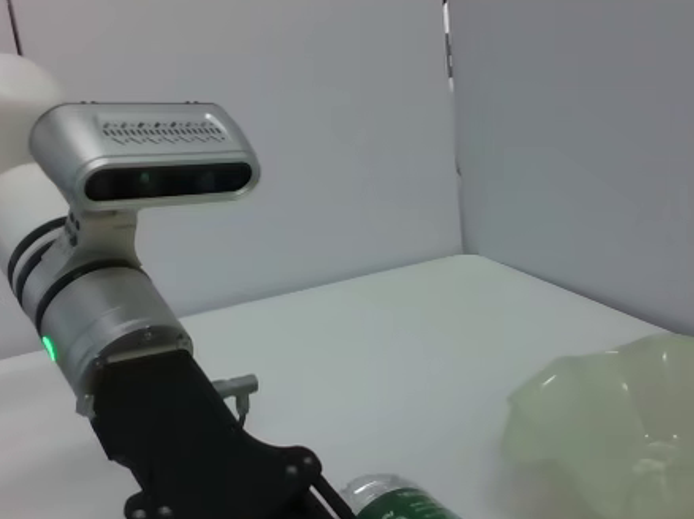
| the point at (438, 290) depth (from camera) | 36.1 inches |
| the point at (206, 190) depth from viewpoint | 16.1 inches |
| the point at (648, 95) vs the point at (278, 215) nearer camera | the point at (648, 95) |
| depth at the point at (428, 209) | 39.4 inches |
